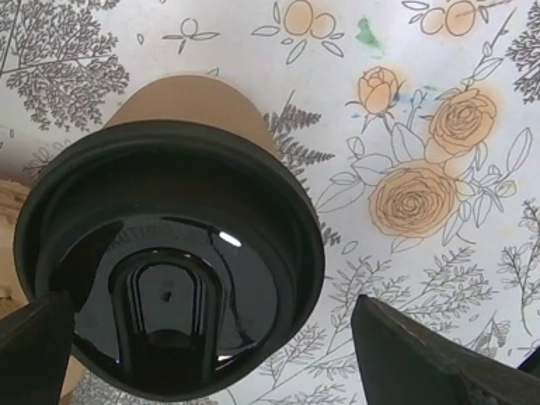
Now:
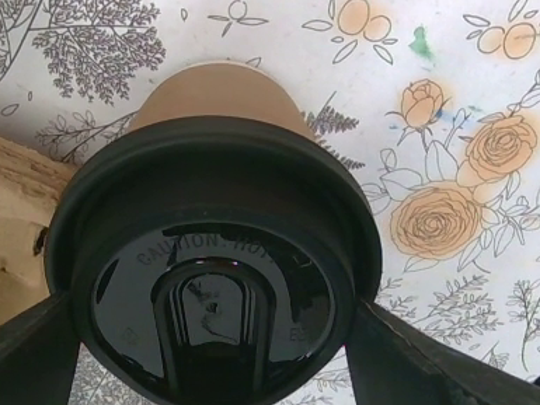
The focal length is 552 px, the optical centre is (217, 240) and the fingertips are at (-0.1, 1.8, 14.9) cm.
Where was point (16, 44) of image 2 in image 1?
out of view
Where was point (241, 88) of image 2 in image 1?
[199, 100]
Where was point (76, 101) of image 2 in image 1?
[54, 132]
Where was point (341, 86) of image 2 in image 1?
[298, 84]
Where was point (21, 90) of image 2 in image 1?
[3, 129]
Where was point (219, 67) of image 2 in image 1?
[178, 81]
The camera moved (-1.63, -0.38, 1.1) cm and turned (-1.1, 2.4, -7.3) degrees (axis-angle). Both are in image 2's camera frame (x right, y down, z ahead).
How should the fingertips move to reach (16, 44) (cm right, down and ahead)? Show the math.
In image 1: out of view, so can't triangulate
Depth ≈ 20.8 cm
Right of the camera ≈ -7.7 cm
Down from the camera ≈ -7.5 cm
From the fingertips = (right, down, depth) - fingertips = (-7.7, -7.5, 20.8) - (-0.1, 1.8, 14.9) = (-7.6, -9.3, 5.9) cm
Between the fingers? no
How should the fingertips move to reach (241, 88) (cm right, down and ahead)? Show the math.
In image 1: (199, 100)
Lens distortion: small
Corrected for the turn = (199, 100) rotated by (1.1, -2.4, 7.3) degrees = (194, 86)
Parallax in x = 194 - 241 = -47 px
Pixels from centre = 194 - 217 = -23 px
Depth = (focal length * move right - pixels from centre * move ahead) / parallax = (552 * (-1.63) - (-23) * 1.1) / (-47) = (-899.76 - (-25.3)) / (-47) = -874.46 / (-47) = 18.6 cm
Right of the camera = (x - centre x) * depth / focal length = (241 - 217) * 18.6 / 552 = 0.8 cm
Down from the camera = (y - centre y) * depth / focal length = (88 - 240) * 18.6 / 552 = -5.1 cm
From the fingertips = (right, down, depth) - fingertips = (0.8, -5.1, 18.6) - (-0.1, 1.8, 14.9) = (0.9, -6.9, 3.7) cm
Between the fingers? no
